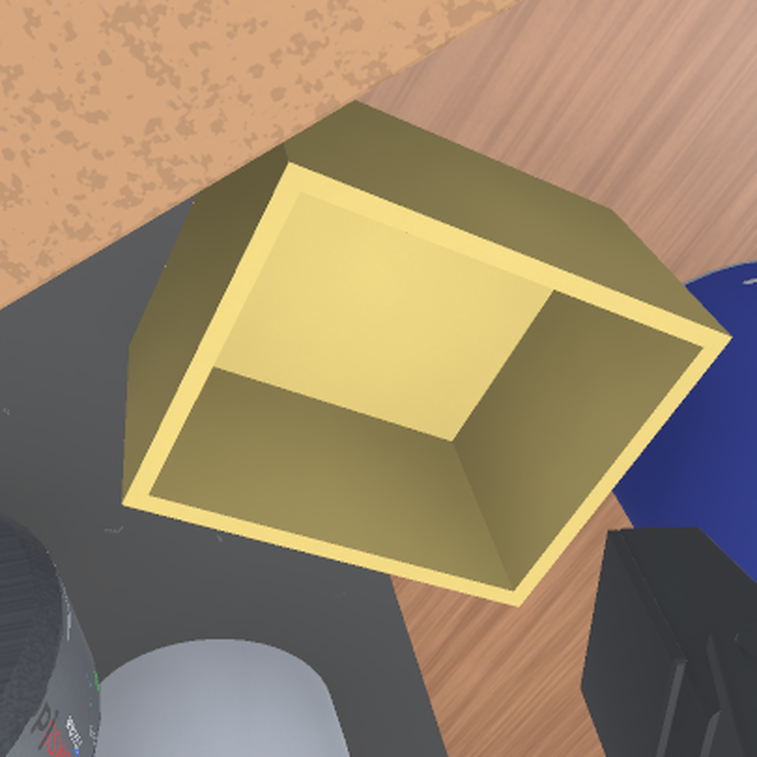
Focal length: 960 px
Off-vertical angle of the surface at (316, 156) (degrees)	0 deg
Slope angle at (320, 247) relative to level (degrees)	0 deg
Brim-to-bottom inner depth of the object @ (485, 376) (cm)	4.3cm
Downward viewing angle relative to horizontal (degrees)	53 deg
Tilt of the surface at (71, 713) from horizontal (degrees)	78 deg
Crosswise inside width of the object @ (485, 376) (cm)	5.7cm
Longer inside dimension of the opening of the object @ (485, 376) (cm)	7.1cm
